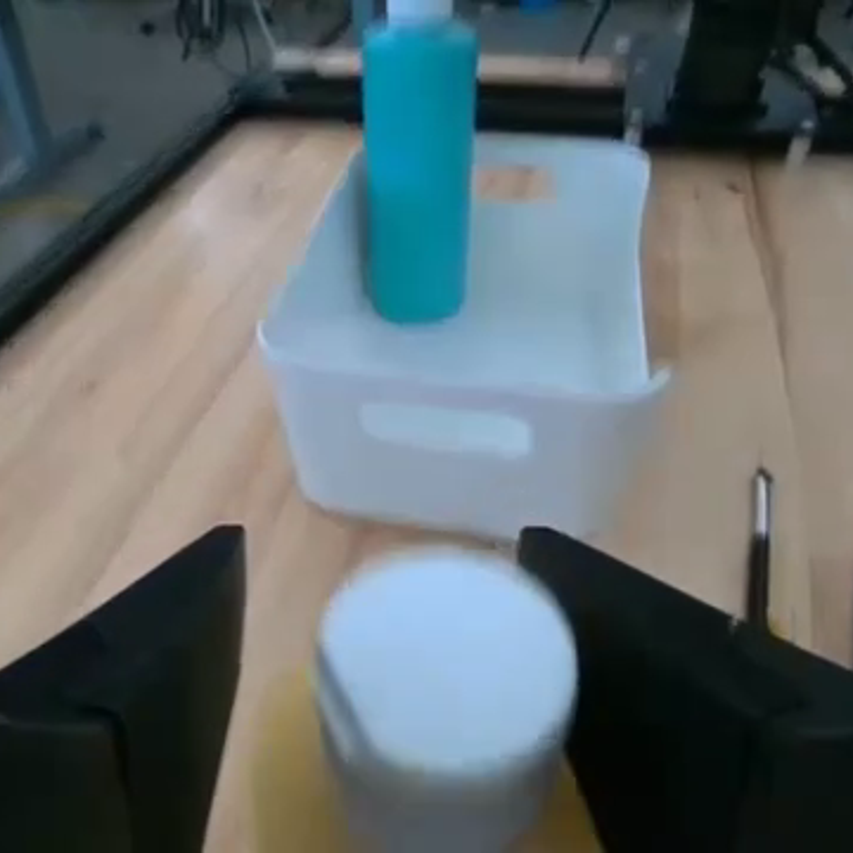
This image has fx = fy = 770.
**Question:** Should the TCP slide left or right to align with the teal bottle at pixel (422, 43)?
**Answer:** Right

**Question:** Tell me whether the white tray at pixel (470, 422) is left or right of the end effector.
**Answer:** Right

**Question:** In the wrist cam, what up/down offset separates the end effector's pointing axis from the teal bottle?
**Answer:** 9.8 centimetres up

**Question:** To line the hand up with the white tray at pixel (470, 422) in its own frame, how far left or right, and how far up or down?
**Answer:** 4.0 centimetres right, then 2.7 centimetres down

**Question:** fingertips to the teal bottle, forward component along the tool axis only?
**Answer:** 24.7 centimetres

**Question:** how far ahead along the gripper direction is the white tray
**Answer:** 14.1 centimetres

